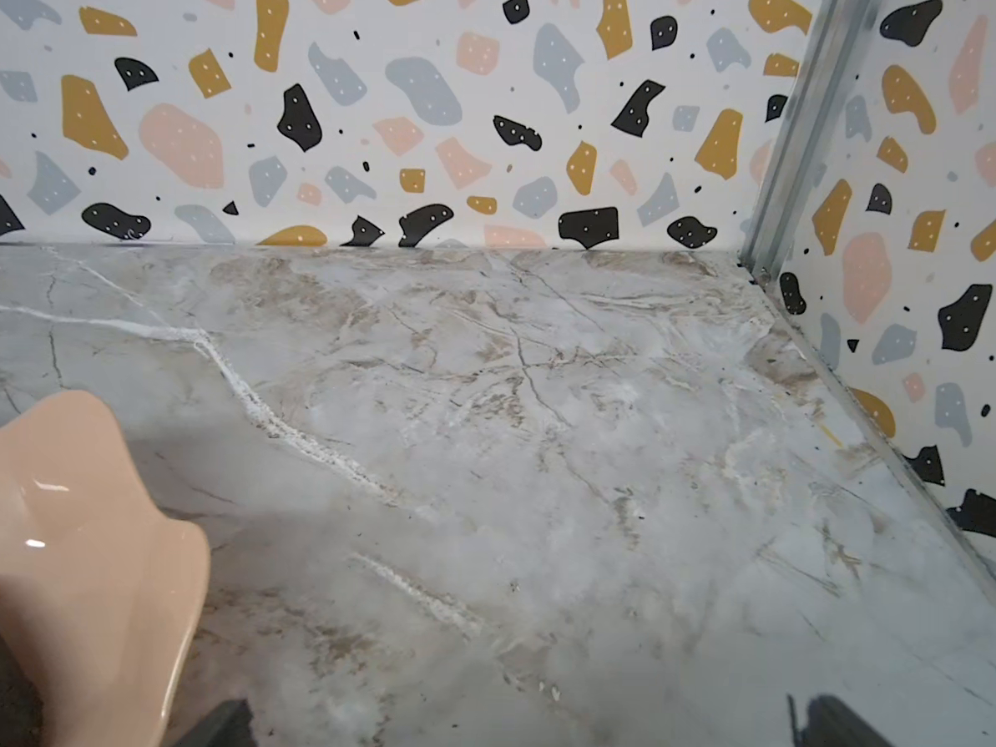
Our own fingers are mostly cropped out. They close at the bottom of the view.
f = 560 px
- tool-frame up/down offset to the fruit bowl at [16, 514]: 4.4 centimetres down
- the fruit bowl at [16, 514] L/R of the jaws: Left
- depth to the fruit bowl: 21.8 centimetres
